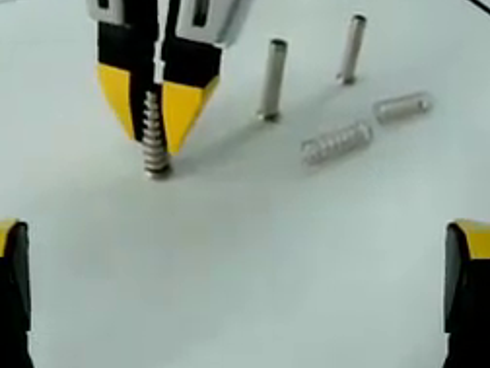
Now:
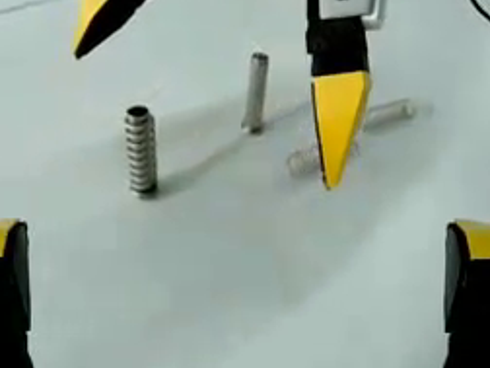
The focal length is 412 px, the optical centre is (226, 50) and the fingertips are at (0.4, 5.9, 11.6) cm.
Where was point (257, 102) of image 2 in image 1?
[273, 88]
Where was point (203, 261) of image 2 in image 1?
[212, 245]
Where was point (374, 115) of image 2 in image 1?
[389, 108]
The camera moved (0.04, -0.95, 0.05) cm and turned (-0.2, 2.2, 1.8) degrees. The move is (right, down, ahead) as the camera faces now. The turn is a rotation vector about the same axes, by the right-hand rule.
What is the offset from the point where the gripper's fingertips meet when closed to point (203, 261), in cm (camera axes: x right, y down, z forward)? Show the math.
Match in image 1: (212, 245)
Lens distortion: too large to triangulate
Depth ≈ 19.0 cm
Right of the camera ≈ -1.2 cm
Down from the camera ≈ 10.8 cm
Offset = (right, down, depth) - fingertips = (-1.2, 10.8, 19.0) - (0.4, 5.9, 11.6) = (-1.6, 4.9, 7.4) cm
Between the fingers? no
